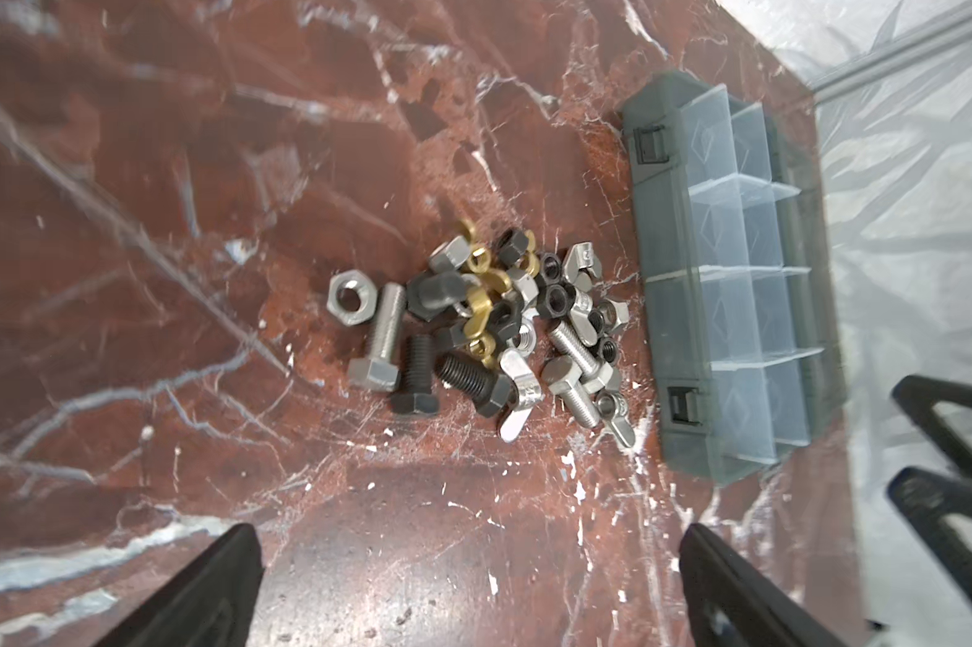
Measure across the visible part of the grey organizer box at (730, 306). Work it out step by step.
True span ≈ 29.9 cm
Opposite edges: (703, 84), (751, 472)
Span in the image = √((751 − 703)² + (472 − 84)²) = 391 px
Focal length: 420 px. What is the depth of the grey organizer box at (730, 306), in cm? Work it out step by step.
Distance from the camera = focal length × true span ÷ span in the image = 420 × 29.9 ÷ 391 = 32.1 cm
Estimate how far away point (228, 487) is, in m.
0.178
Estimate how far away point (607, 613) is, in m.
0.289
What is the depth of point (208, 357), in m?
0.180
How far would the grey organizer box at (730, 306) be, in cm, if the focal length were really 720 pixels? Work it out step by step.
Distance from the camera = focal length × true span ÷ span in the image = 720 × 29.9 ÷ 391 = 55.1 cm
